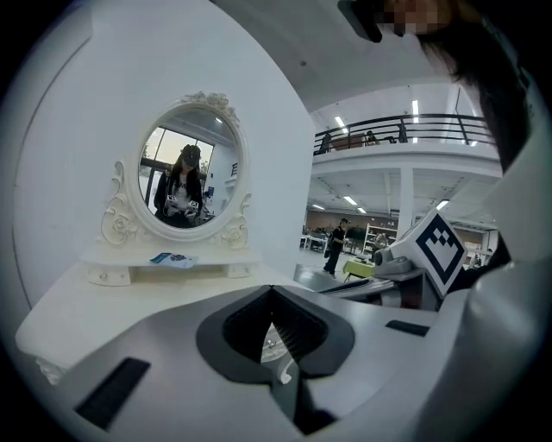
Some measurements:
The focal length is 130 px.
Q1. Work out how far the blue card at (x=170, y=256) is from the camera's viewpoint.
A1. about 395mm

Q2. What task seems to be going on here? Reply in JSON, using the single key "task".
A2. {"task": "using a hand-held gripper at a dressing table, perhaps to handle the small item lying in front of the mirror"}

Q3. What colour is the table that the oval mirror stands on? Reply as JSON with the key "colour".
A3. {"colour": "white"}

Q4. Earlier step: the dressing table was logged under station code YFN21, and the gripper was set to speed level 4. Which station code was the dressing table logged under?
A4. Station code YFN21

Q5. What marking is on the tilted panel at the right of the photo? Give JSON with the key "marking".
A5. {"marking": "a black and white square marker with a blocky pattern"}

